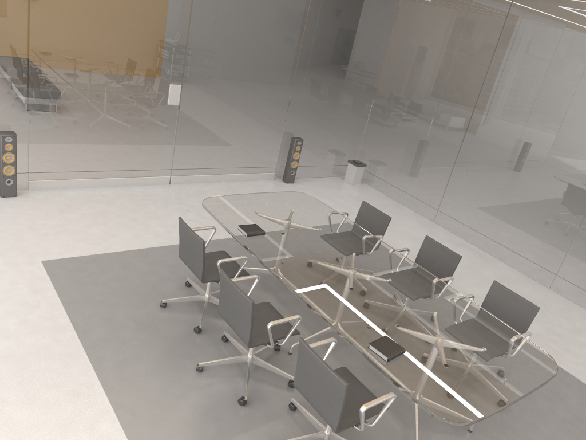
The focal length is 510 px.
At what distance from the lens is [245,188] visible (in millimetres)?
7256

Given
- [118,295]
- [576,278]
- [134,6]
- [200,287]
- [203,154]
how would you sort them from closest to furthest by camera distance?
[118,295] → [200,287] → [134,6] → [576,278] → [203,154]

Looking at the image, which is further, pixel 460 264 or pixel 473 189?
pixel 473 189

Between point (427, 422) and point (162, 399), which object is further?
point (427, 422)

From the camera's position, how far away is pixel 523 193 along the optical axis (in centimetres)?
650

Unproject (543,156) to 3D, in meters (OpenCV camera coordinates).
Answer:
(3.09, -0.78, 6.25)

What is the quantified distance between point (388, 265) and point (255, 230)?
1165 millimetres

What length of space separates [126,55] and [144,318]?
3171 mm

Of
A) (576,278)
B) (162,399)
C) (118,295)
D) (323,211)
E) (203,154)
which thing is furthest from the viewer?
(203,154)

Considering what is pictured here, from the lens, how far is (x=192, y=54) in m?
6.17

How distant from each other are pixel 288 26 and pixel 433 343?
16.2ft

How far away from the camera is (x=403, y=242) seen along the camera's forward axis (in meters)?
6.70

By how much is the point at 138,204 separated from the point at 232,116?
182 cm

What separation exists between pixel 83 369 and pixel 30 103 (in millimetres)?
3223

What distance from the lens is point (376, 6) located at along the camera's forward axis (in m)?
7.53

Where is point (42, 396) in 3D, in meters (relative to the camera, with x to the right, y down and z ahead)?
(-1.58, 1.11, 3.20)

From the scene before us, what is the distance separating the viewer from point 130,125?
6111mm

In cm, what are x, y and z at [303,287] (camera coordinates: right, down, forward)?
(7, 49, 365)

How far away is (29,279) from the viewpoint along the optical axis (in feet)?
14.0

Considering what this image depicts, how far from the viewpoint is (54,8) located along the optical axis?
5.11m

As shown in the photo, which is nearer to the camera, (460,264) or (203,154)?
(460,264)

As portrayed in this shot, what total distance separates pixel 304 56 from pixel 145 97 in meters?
2.37

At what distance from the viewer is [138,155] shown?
6.34 m
